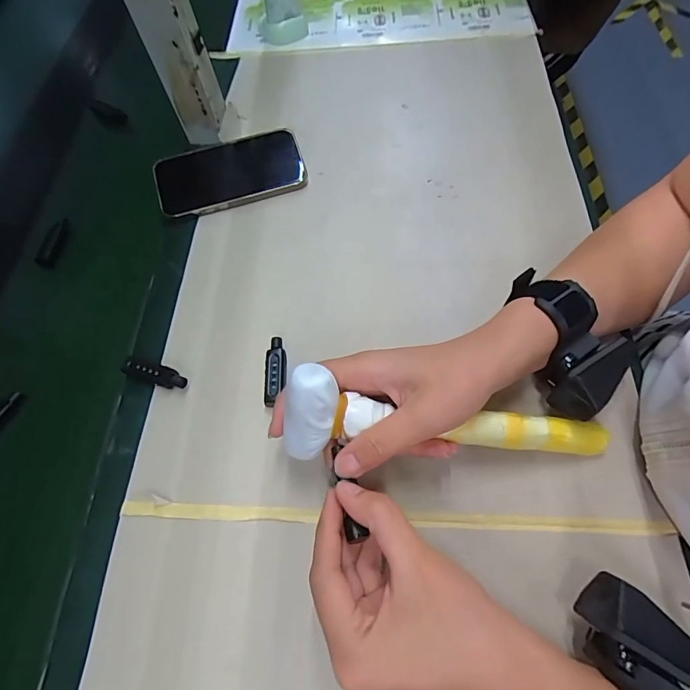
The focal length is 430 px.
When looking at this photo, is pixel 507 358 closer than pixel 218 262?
Yes

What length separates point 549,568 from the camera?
0.272 metres

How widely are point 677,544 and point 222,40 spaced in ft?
3.445

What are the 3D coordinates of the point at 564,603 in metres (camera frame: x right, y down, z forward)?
(0.135, 0.159, 0.262)

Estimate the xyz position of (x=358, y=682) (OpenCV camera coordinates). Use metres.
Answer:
(0.006, 0.147, 0.186)

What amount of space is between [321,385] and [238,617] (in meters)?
0.163

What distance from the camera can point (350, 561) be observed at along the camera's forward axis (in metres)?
0.247

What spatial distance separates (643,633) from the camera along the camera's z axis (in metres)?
0.209

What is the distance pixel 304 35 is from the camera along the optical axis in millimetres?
561

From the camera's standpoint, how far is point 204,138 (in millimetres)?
458

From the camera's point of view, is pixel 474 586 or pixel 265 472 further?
pixel 265 472

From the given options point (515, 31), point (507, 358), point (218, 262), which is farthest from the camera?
point (515, 31)

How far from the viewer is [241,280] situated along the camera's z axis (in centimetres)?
39.3

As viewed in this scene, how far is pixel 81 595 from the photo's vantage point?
0.288 meters

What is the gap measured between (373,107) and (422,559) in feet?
1.518

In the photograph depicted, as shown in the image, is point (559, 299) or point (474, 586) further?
point (559, 299)

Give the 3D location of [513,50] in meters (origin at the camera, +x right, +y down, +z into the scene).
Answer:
(0.203, -0.355, 0.513)

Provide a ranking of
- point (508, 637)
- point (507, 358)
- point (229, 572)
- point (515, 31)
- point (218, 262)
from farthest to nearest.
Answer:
point (515, 31) → point (218, 262) → point (229, 572) → point (507, 358) → point (508, 637)

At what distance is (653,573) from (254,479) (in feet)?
0.866

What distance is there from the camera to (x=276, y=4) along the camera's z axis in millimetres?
523

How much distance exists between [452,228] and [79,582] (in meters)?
0.407

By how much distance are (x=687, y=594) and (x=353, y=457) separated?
21.8 centimetres

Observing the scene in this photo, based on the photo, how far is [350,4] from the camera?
59.1 cm
